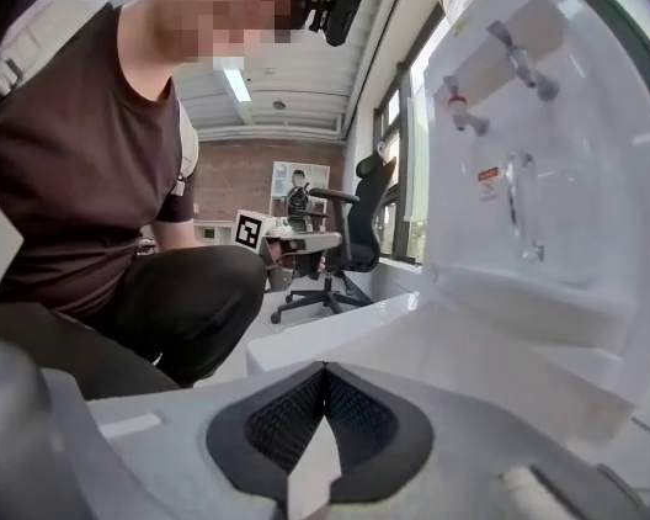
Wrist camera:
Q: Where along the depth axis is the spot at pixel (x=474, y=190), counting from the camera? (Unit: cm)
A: From the viewpoint of this photo, the spot at pixel (x=474, y=190) is 20.5 centimetres away.
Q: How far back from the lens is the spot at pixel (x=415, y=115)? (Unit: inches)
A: From the lens, the spot at pixel (x=415, y=115) is about 55.3 inches away.
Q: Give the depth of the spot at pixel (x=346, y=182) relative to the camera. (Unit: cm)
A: Seen from the camera, the spot at pixel (x=346, y=182) lies at a depth of 312.9 centimetres.
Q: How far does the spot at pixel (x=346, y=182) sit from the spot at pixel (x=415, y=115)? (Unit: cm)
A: The estimated distance from the spot at pixel (x=346, y=182) to the spot at pixel (x=415, y=115) is 178.6 centimetres.
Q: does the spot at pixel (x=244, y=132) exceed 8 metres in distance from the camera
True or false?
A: false
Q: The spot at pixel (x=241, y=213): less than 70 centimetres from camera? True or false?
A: true
